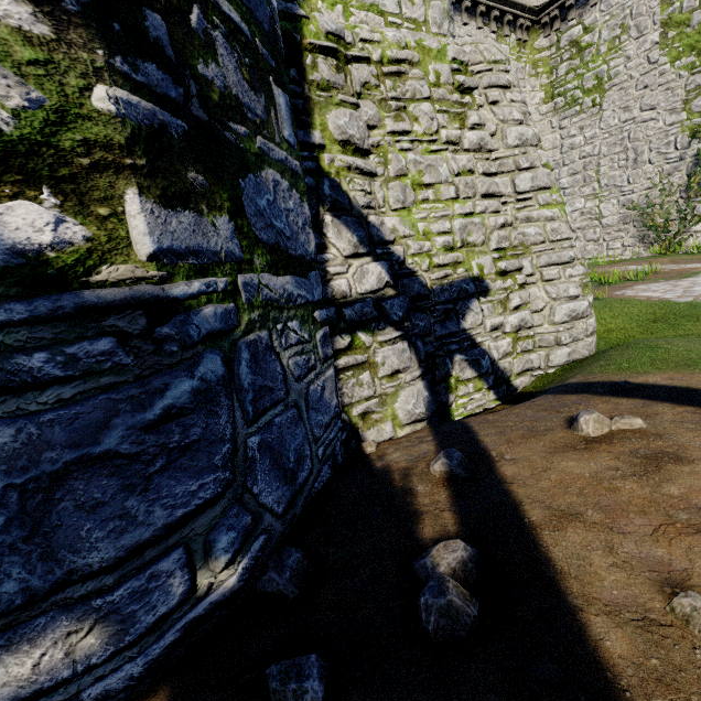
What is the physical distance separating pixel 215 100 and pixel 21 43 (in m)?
1.11

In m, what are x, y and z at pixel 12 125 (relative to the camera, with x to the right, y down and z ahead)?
(-1.21, -0.81, 1.26)

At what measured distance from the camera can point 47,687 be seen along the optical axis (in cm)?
145

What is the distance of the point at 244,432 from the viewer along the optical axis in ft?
7.27

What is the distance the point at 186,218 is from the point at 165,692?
229cm

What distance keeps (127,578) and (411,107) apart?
6245 mm

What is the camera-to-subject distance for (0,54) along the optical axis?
1.23m

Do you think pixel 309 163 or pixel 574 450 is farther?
pixel 309 163

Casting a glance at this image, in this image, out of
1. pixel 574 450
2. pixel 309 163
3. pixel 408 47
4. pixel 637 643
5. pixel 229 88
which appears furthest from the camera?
pixel 408 47

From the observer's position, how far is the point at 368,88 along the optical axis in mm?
5043

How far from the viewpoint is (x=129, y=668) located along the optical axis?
1.60 meters

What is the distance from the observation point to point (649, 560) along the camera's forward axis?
1780 mm

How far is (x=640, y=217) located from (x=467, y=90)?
1666 centimetres

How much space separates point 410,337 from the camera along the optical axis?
499cm

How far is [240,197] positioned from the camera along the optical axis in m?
2.41

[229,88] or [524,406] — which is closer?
[229,88]

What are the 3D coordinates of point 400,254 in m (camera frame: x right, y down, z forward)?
(0.72, -1.37, 5.02)

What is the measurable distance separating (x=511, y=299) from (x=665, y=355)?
2.11m

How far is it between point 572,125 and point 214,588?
24635mm

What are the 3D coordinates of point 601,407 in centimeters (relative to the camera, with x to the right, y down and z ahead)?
(258, 58, 363)

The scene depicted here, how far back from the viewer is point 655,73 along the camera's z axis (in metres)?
15.5

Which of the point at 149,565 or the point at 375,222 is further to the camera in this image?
the point at 375,222

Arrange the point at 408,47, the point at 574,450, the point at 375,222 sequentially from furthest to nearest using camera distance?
the point at 408,47
the point at 375,222
the point at 574,450
